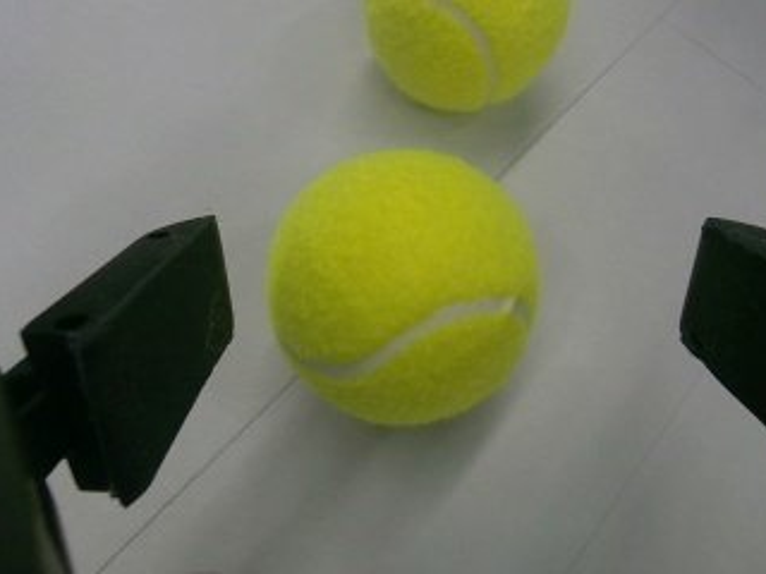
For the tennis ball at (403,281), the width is 58 mm.
